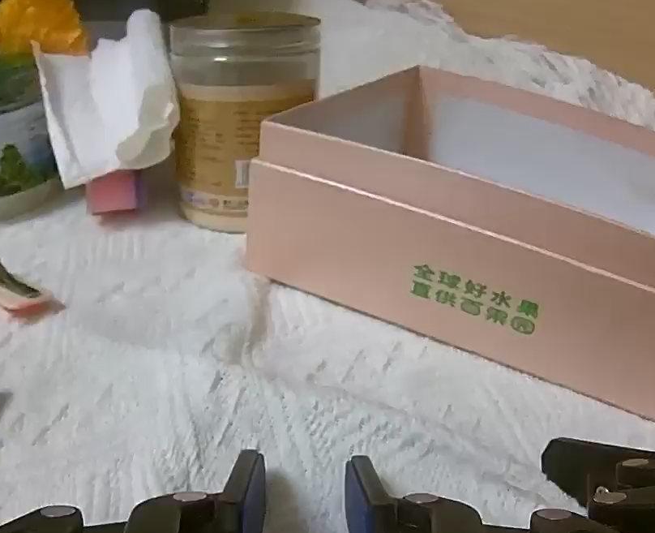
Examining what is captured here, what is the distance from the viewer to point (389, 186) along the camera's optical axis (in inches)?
8.59

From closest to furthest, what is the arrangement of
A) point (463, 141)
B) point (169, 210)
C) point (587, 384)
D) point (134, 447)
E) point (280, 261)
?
point (134, 447) < point (587, 384) < point (280, 261) < point (169, 210) < point (463, 141)

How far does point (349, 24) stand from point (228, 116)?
21.2cm

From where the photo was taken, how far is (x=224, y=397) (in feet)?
0.574

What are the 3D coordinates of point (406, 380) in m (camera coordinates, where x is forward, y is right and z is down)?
(0.206, 0.027, 0.039)

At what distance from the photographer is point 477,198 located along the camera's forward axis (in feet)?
0.672

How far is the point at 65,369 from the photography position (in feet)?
0.603

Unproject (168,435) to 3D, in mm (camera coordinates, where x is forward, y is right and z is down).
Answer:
(160, -44, 46)

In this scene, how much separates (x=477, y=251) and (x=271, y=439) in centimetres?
9.8

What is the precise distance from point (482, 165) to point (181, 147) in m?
0.202

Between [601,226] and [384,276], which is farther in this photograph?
[384,276]

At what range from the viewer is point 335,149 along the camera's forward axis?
0.734 ft

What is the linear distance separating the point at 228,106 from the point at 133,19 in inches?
3.26

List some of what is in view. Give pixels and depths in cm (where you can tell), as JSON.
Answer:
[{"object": "small pink block", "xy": [117, 195], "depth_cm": 29.3}, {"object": "tall clear jar", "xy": [244, 117]}, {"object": "crumpled white tissue", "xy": [104, 109], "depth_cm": 26.9}, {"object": "small pink hair clip", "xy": [15, 287], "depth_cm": 21.7}, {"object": "pink box", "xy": [502, 279], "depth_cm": 20.9}, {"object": "white textured cloth", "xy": [153, 376], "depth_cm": 18.2}]

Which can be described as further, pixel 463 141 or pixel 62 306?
pixel 463 141

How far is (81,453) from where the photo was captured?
0.154m

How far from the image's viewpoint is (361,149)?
0.219 meters

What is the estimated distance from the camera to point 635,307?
0.189 m
